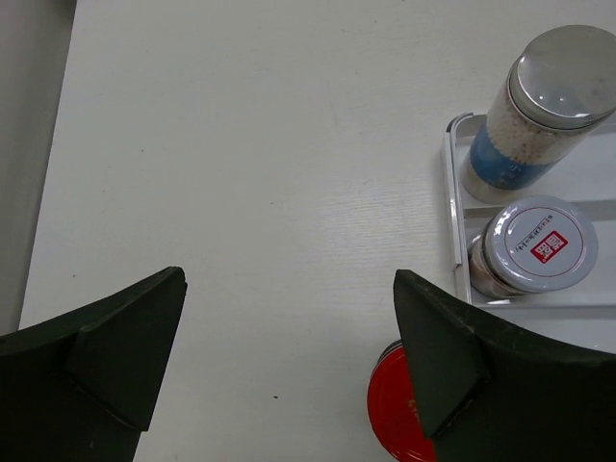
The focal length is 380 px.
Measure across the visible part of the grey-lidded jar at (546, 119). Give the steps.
Real size ≈ 5.7 cm
Endpoints: (507, 76), (572, 147)
Apparent size = √((572 − 507)² + (147 − 76)²) = 96 px
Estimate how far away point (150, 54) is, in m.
0.48
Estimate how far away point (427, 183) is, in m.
0.36
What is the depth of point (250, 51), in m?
0.45
